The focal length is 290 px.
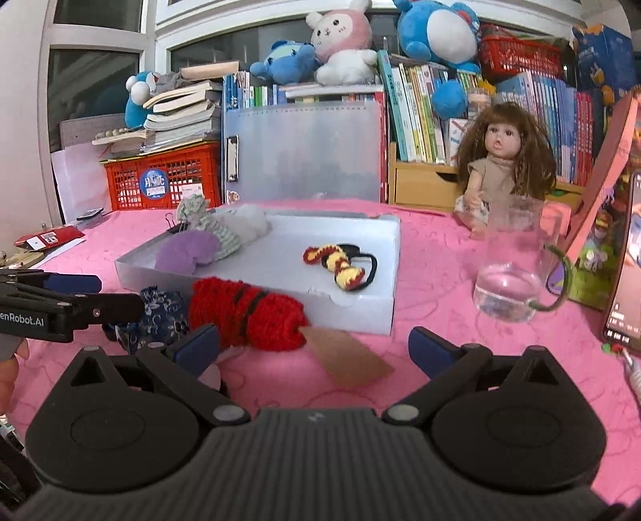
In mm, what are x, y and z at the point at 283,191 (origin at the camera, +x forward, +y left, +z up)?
(604, 69, 131)

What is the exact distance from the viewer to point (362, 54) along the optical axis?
54.8cm

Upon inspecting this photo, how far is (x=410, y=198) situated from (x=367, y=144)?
0.444 ft

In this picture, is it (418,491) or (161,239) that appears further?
(161,239)

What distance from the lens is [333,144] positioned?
56.0 cm

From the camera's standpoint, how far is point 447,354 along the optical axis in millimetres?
91

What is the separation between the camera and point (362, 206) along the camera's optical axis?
55.0 cm

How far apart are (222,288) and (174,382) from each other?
14.4cm

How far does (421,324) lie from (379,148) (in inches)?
15.80

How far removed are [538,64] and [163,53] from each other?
110.1 centimetres

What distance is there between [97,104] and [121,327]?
82.4cm

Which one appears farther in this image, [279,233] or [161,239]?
[279,233]

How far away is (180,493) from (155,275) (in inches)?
10.81

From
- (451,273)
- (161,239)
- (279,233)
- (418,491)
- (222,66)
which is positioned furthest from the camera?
(222,66)

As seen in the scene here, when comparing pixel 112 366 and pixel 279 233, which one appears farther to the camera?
pixel 279 233

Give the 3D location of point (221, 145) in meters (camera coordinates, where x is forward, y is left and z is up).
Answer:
(0.602, 0.207, 0.240)

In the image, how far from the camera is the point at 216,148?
607 millimetres

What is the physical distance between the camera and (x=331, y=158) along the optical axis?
1.865ft

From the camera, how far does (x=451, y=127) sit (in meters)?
0.502

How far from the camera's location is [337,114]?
0.541 meters

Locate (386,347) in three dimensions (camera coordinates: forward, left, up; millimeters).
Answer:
(212, -53, -69)

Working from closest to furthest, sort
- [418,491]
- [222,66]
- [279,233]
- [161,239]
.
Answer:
[418,491] < [161,239] < [279,233] < [222,66]

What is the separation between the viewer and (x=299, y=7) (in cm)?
61.1
